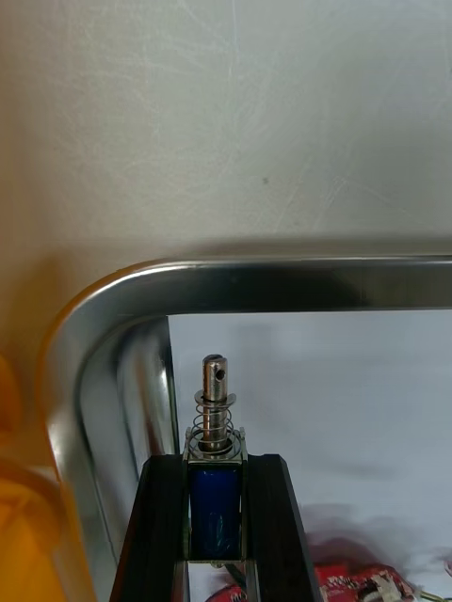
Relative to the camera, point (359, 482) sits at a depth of 14.0 cm.
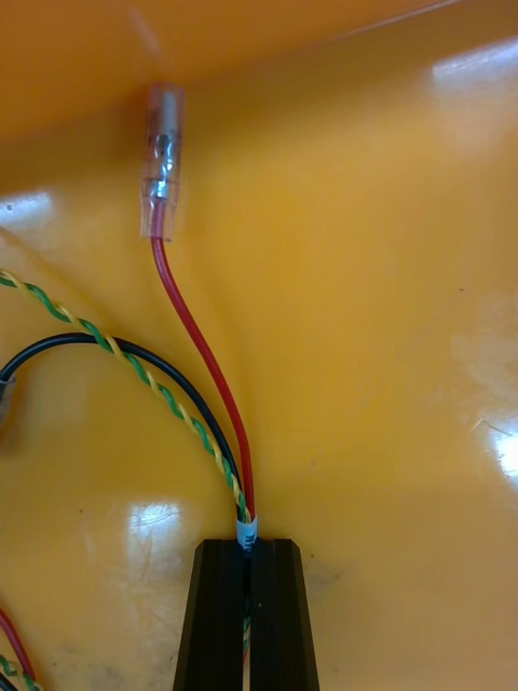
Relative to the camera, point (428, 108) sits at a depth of 7.5 cm.
